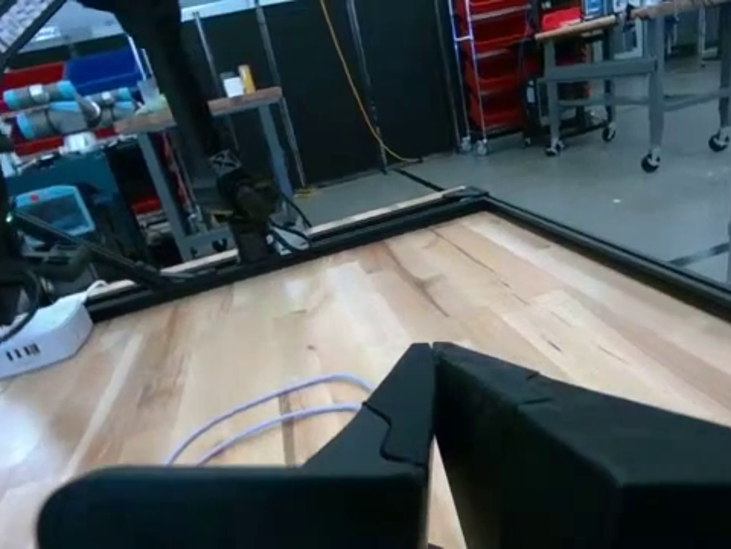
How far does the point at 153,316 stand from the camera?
0.68 metres

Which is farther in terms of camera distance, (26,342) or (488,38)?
(488,38)

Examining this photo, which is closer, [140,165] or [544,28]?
[140,165]

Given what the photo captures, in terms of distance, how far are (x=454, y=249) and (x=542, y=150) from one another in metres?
4.13

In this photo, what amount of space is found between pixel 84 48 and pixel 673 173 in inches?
152.41

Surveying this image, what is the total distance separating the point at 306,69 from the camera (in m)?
4.24

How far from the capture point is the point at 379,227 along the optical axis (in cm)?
77.1

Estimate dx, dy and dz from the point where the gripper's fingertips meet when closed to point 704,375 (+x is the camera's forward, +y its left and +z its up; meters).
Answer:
(0.221, -0.219, -0.051)

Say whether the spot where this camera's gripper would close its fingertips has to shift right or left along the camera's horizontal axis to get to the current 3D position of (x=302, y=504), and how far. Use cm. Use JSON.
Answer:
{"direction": "left", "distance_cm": 1.8}

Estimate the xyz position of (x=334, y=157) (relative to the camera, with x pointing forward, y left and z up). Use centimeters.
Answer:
(456.1, 28.3, 107.1)

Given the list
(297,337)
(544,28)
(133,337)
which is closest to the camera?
(297,337)

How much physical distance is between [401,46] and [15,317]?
172.84 inches

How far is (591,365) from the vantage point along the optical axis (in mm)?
368

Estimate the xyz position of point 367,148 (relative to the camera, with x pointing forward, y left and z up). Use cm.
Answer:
(460.7, -2.5, 116.9)

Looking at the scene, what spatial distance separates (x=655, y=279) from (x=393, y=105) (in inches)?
171.60

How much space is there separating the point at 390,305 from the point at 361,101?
418.6cm

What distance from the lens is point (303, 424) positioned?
1.253 ft

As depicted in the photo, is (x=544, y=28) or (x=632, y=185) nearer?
(x=632, y=185)

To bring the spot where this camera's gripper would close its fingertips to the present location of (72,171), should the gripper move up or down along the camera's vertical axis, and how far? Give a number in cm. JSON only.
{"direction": "up", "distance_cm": 49.5}

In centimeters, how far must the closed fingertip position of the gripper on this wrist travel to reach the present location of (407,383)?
2.8

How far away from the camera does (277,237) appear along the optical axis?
0.75 metres

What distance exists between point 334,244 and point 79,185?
6.819 ft

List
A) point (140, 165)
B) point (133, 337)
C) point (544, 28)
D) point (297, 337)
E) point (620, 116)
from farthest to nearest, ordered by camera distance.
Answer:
point (620, 116) → point (544, 28) → point (140, 165) → point (133, 337) → point (297, 337)

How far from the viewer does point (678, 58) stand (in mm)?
4183

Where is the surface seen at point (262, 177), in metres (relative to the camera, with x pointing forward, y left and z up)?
(0.744, 0.153, 0.144)

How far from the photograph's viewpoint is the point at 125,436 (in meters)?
0.42

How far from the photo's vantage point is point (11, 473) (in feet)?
1.34
